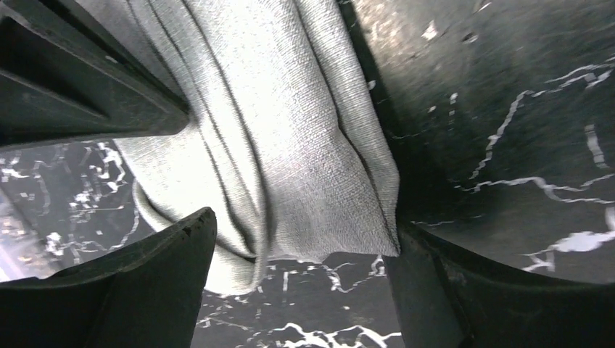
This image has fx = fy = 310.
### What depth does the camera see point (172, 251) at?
About 0.098 m

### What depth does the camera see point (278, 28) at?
About 0.127 m

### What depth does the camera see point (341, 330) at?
About 0.196 m

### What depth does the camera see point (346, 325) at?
About 0.192 m

